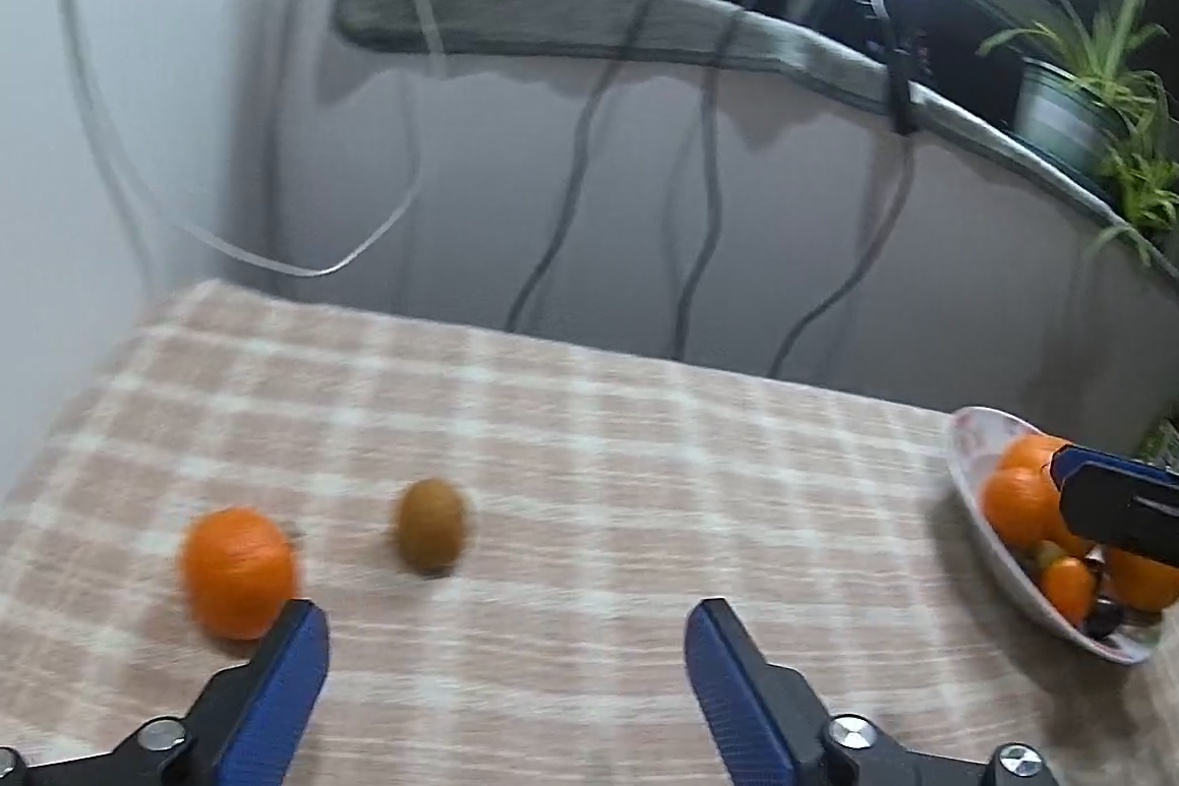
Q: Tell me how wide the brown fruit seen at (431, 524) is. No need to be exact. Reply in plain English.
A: The physical width of the brown fruit seen at (431, 524) comes out to 2cm.
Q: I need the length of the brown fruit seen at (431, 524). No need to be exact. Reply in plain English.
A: Taking its longest dimension, the brown fruit seen at (431, 524) measures about 3cm.
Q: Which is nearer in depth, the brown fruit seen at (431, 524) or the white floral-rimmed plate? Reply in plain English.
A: The nearer to the camera, of the brown fruit seen at (431, 524) and the white floral-rimmed plate, is the brown fruit.
